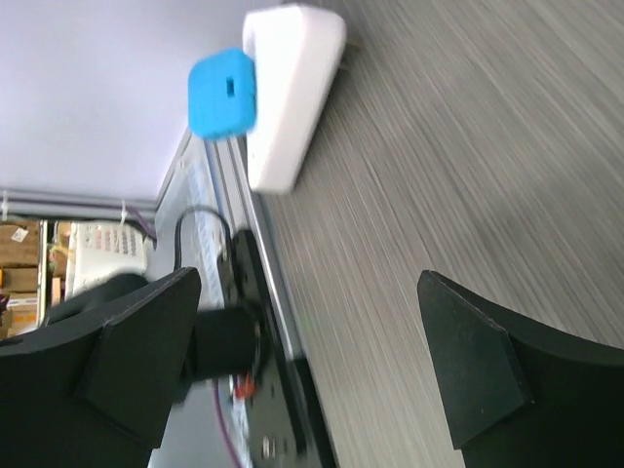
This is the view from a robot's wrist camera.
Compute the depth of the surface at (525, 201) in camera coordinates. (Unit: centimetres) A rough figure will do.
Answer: Approximately 16 centimetres.
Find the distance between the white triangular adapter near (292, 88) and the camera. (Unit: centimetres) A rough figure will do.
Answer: It's roughly 25 centimetres from the lens.
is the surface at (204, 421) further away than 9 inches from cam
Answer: yes
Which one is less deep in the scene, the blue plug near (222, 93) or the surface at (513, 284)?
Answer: The surface at (513, 284), by the look of it.
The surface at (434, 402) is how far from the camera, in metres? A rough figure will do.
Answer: Depth: 0.20 metres.
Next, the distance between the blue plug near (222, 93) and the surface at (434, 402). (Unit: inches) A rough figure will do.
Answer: Around 10 inches.
